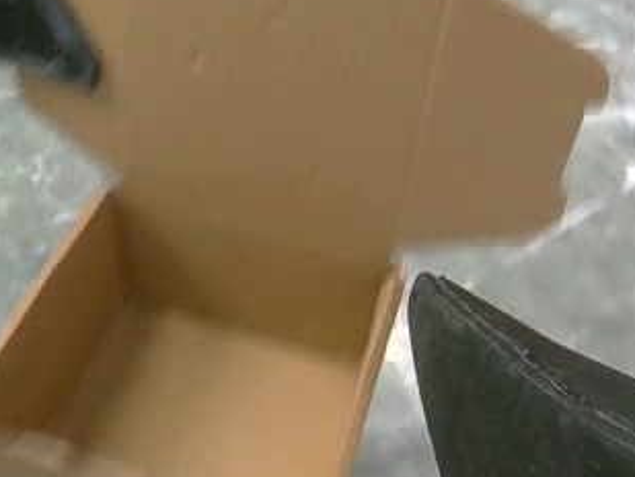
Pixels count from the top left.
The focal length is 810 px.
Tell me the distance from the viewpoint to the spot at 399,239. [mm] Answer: 270 millimeters.
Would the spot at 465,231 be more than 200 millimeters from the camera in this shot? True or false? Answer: True.
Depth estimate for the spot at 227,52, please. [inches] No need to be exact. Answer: 10 inches.
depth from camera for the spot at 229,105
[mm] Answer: 254 millimeters.
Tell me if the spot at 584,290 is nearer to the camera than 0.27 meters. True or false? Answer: False.
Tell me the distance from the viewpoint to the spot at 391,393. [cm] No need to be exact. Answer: 42 centimeters.
